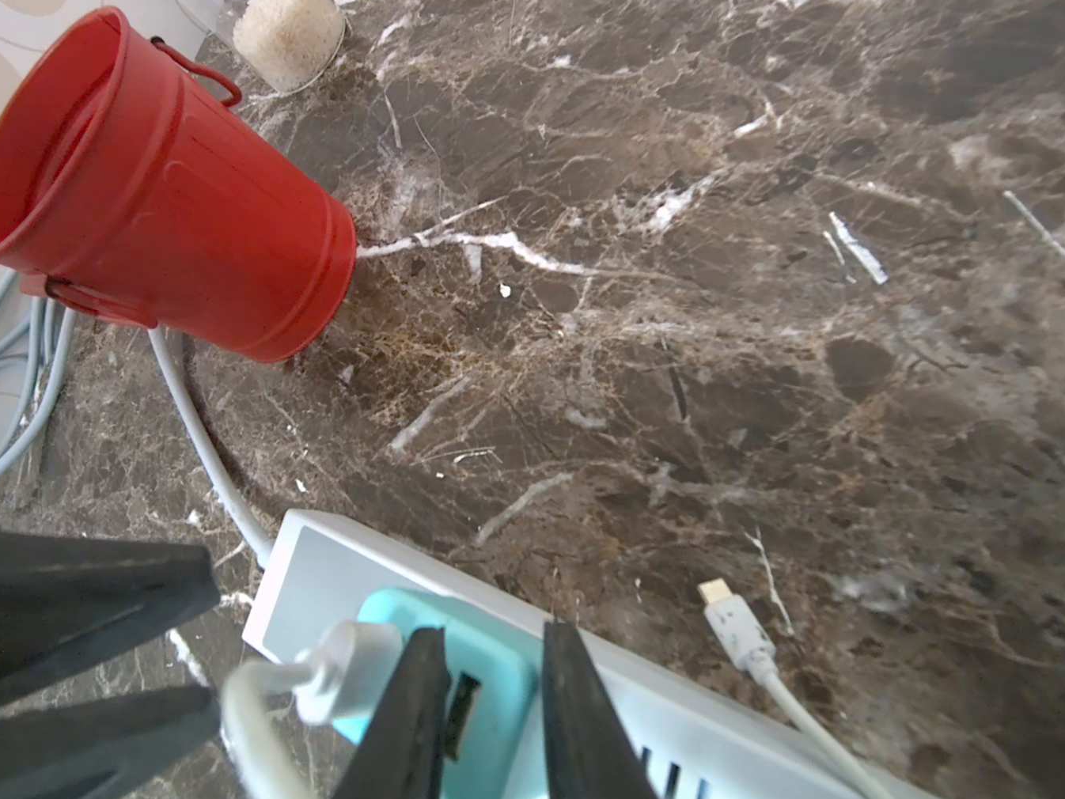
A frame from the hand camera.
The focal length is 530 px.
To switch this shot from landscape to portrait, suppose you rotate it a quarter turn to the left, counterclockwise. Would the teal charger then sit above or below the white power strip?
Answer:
Below
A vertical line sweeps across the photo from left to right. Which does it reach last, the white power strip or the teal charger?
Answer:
The white power strip
